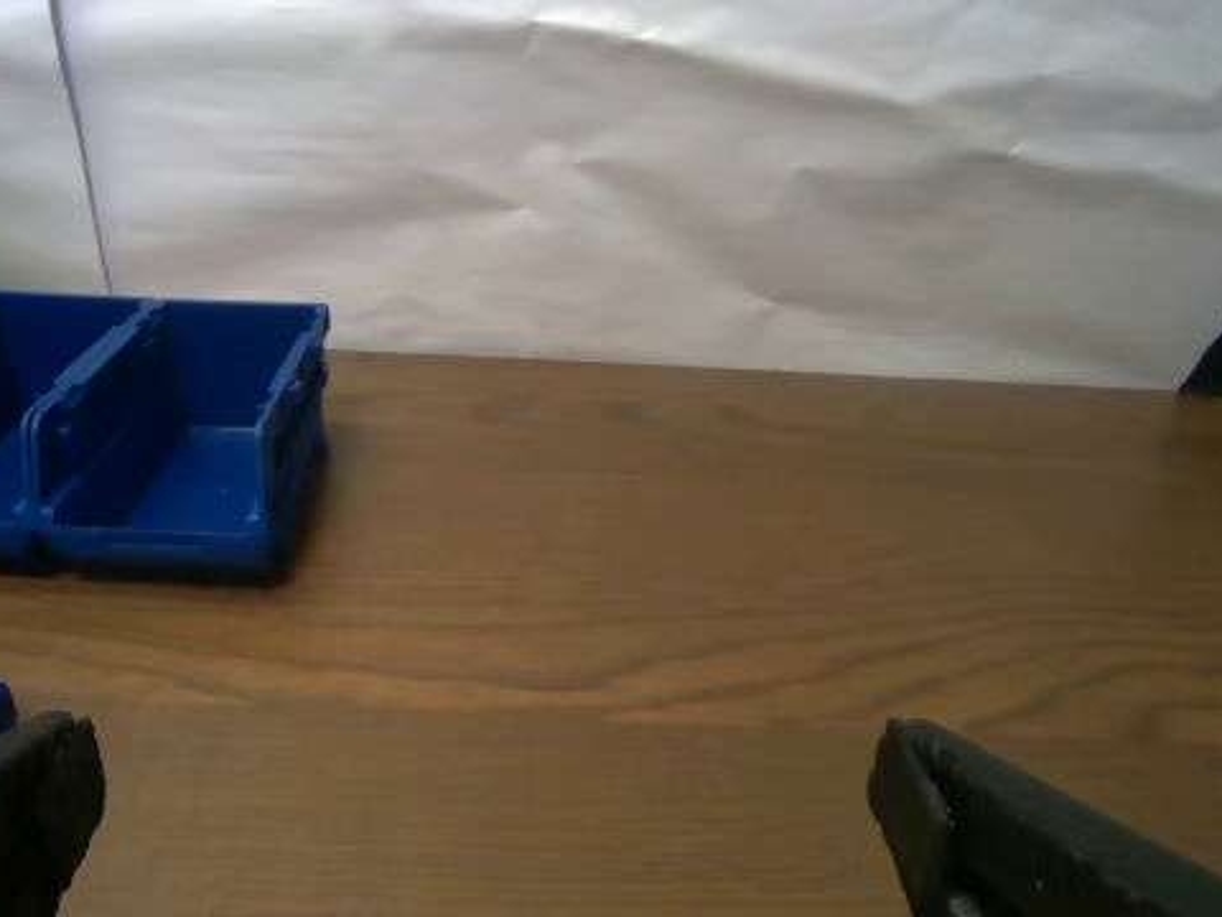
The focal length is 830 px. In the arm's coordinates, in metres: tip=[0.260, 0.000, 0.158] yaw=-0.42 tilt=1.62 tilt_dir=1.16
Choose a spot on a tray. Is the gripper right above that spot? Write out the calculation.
Tray: pixel (42, 419)
Spot straight below the gripper: below the image
Gap right in the image ≈ -0.198 m
Gap up in the image ≈ 0.214 m
Image right, in the arm's axes = (cos(yaw), sin(yaw)) = (cos(-0.42), sin(-0.42)) = (0.913, -0.408)
Image up, in the arm's axes = (-sin(yaw), cos(yaw)) = (0.408, 0.913)
Move = gap right · image right + gap up · image up = -0.198 · (0.913, -0.408) + 0.214 · (0.408, 0.913) = (-0.093, 0.276) m
Goal = tip + move = (0.260, 0.000) + (-0.093, 0.276) = (0.167, 0.276) m
Length of the move = √((-0.093)² + 0.276²) = 0.291 m
Lined up (within 0.02 m)? 0.291 ≥ 0.02, so no
